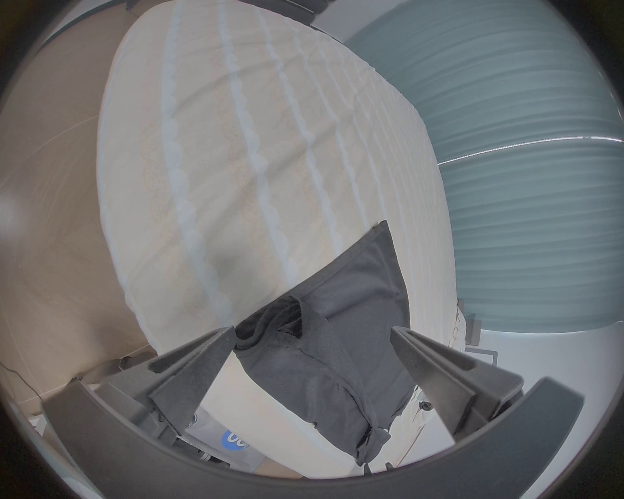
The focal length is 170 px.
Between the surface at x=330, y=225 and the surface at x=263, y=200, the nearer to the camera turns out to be the surface at x=263, y=200.
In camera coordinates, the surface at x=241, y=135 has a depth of 5.7 inches.
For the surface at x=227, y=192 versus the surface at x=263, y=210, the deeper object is the surface at x=263, y=210.
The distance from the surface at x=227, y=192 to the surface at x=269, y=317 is 4.8 inches.
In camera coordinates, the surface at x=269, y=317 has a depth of 6.0 inches.
